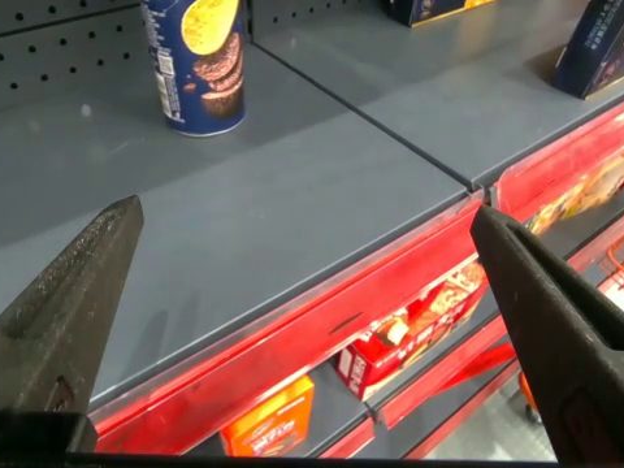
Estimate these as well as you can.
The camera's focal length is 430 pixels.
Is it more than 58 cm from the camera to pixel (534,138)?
no

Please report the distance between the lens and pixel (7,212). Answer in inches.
Estimated at 9.3 in.

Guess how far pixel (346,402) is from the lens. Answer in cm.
60.4 cm, roughly.

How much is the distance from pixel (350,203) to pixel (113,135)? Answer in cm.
17.0 cm or so.

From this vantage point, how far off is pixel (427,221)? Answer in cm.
The camera is 25.4 cm from pixel (427,221).

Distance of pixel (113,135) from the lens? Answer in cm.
Somewhere near 28.6 cm.

